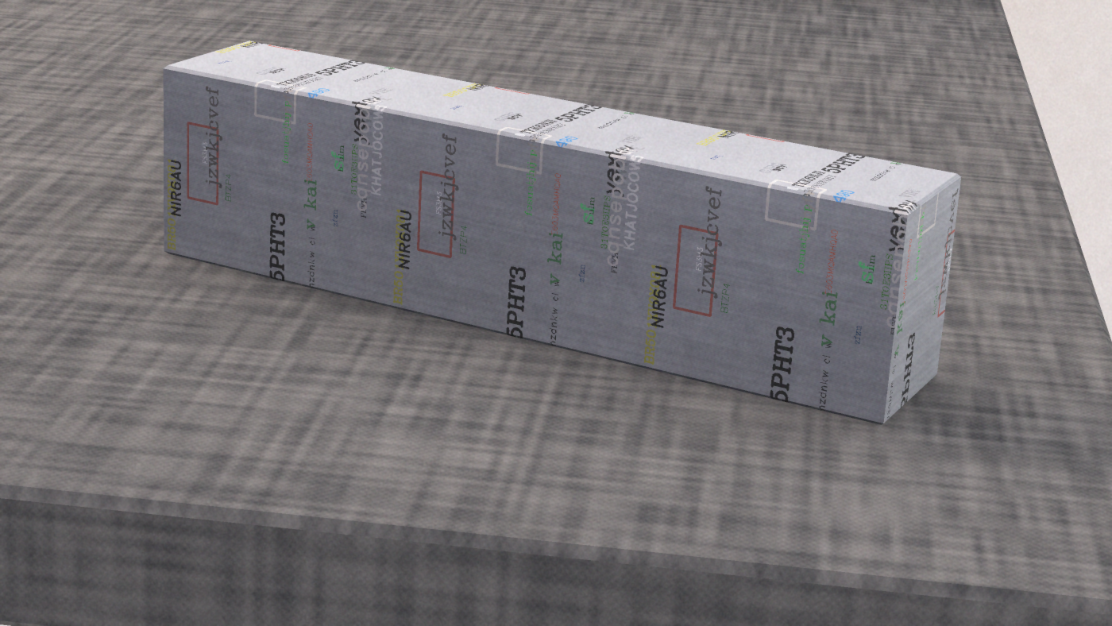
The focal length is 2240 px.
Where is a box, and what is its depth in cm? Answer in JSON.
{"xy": [565, 223], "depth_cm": 49.9}
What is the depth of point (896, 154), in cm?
68.2
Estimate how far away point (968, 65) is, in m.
0.800
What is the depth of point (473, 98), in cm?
52.7
